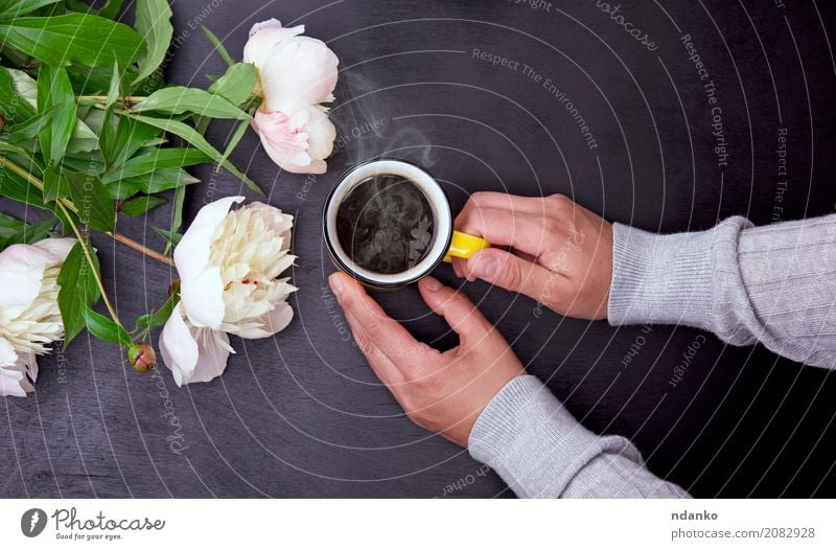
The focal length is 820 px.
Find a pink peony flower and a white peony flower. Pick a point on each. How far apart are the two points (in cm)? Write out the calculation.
Pink peony flower: pixel (293, 95), depth ≈ 56.6 cm
White peony flower: pixel (227, 287), depth ≈ 54.0 cm
Difference in the image plane ≈ 13.7 cm
Depth difference = 56.6 − 54.0 = 2.6 cm
Straight-line distance = √(difference in the image plane² + depth difference²) = √(13.7² + 2.6²) = 13.9 cm
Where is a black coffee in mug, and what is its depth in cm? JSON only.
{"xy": [391, 224], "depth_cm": 60.1}
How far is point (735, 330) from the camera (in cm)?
64.3
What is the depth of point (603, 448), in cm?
62.0
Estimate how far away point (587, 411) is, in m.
0.65
